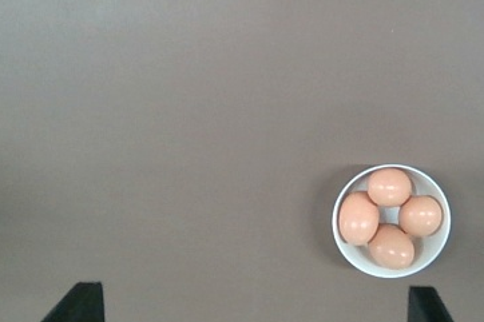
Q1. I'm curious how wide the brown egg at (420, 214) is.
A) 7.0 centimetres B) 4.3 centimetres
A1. B) 4.3 centimetres

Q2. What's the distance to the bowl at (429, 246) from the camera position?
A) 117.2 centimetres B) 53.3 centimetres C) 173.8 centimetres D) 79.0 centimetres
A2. B) 53.3 centimetres

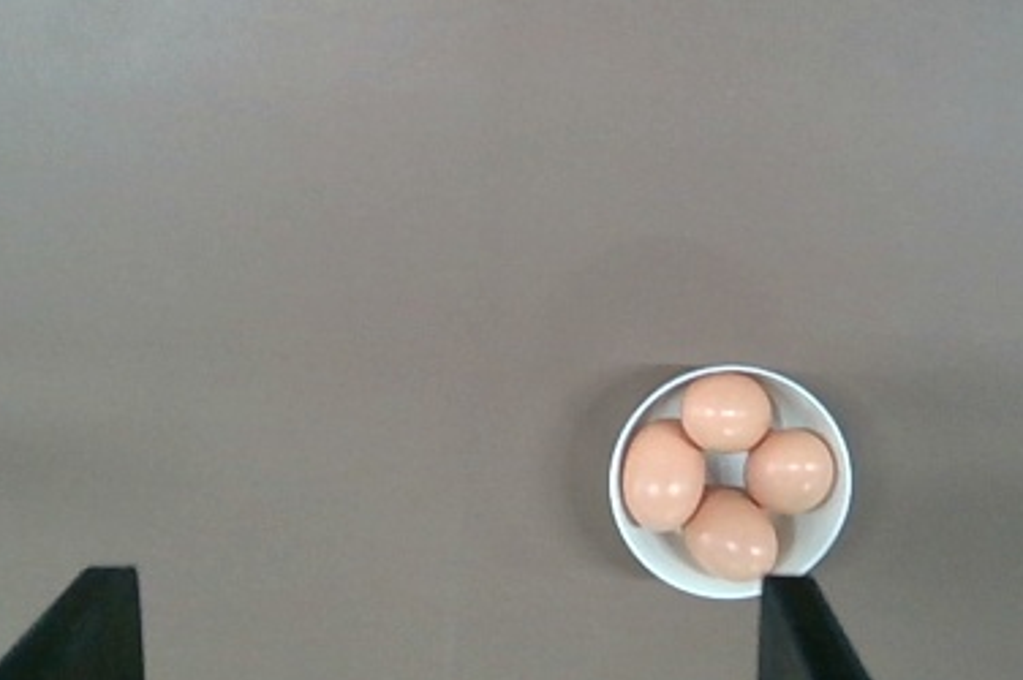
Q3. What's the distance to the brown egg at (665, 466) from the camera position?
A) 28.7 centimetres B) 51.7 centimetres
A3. B) 51.7 centimetres

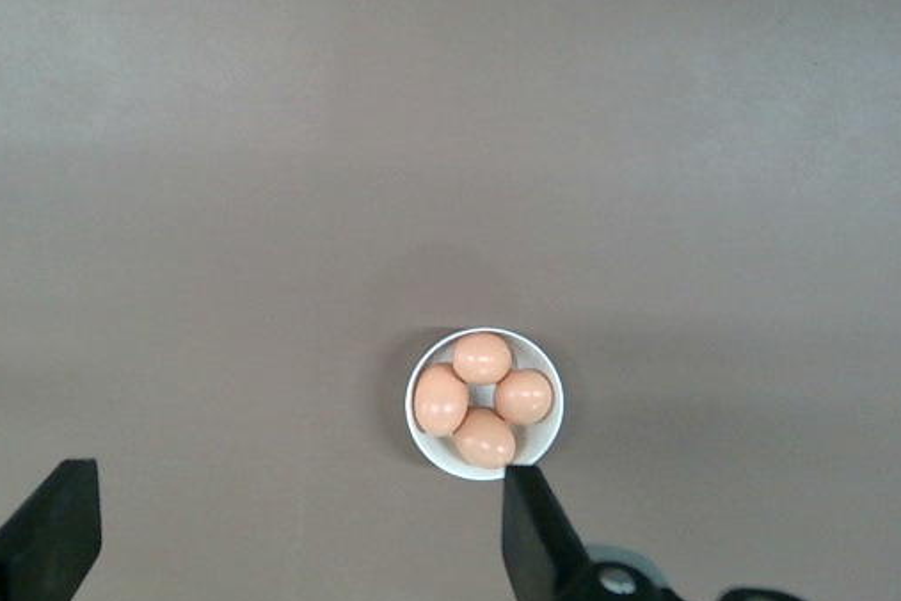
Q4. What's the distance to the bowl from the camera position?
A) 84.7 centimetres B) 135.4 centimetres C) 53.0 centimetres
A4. C) 53.0 centimetres

